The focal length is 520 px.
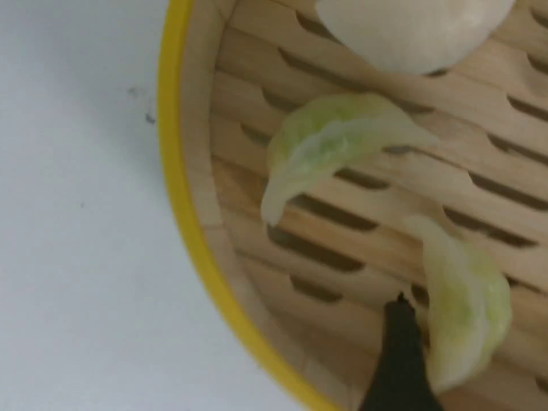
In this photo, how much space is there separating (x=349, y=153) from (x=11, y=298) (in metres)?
0.148

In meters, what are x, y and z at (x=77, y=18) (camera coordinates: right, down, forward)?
(-0.075, -0.072, 0.208)

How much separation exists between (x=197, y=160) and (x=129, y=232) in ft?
0.222

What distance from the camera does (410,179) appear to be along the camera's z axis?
0.159 meters

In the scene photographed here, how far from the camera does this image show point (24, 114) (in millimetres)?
210

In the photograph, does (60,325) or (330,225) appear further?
(60,325)

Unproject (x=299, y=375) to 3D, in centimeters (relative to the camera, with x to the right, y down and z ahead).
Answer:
(0.7, 4.6, 14.0)

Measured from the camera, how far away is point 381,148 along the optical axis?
155mm

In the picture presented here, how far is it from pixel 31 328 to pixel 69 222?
1.74 inches

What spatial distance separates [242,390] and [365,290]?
0.231 feet

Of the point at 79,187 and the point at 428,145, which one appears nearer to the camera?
the point at 428,145

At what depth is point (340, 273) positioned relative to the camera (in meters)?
0.161

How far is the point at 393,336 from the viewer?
0.308ft

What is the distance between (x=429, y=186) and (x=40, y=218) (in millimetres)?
148

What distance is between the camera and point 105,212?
0.673ft

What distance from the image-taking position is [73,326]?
0.678 ft

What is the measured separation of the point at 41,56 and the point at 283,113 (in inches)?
4.25

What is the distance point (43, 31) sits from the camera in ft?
0.687

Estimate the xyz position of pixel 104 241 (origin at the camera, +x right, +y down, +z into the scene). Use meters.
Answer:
(-0.065, 0.014, 0.205)

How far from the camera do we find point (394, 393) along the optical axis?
79 millimetres
